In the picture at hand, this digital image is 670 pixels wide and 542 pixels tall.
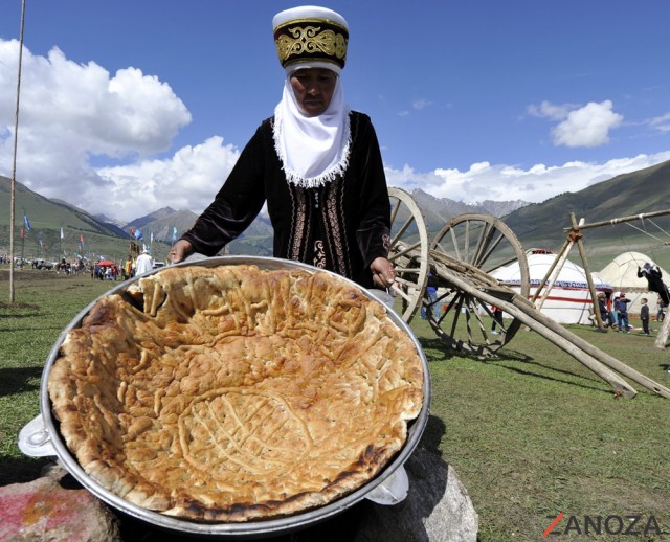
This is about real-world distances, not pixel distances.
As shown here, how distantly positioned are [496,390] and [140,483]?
4.68m

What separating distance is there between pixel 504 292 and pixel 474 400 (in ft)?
7.70

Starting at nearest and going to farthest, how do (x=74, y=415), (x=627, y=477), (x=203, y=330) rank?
(x=74, y=415) → (x=203, y=330) → (x=627, y=477)

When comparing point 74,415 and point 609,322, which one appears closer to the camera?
point 74,415

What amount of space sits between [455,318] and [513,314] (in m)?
1.80

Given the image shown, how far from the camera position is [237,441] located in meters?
1.42

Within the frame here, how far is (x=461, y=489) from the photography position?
1.87m

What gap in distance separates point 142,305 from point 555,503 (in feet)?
7.59

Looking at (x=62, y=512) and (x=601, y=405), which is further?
(x=601, y=405)

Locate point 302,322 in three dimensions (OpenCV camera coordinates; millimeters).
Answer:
(-124, 195, 1743)

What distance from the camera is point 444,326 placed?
13.0 meters

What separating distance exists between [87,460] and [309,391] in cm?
74

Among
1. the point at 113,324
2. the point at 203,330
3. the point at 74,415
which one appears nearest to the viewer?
the point at 74,415

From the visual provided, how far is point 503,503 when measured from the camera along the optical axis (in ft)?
7.93

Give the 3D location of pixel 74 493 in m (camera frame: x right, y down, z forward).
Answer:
(-0.71, 0.61, 1.27)

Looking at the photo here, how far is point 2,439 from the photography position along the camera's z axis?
2.72m

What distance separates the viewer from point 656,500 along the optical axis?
2.54 meters

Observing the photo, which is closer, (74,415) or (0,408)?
(74,415)

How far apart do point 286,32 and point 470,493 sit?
2.51 meters

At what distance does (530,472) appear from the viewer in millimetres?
2863

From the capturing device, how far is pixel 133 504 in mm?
1019

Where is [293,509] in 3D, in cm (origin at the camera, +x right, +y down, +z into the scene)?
(-9, 54, 104)

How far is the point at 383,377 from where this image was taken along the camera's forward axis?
150cm
